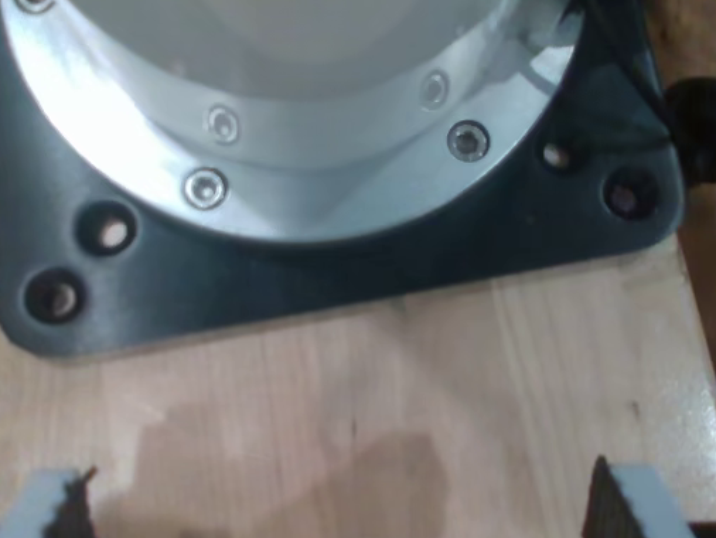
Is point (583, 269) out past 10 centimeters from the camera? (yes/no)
yes
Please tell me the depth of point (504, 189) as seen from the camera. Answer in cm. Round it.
~19 centimeters
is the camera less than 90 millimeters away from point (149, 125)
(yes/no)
no
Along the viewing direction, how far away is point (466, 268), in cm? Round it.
~19 centimeters
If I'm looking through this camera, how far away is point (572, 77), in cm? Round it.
~19 centimeters
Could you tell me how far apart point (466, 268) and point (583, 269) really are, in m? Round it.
~0.03 meters
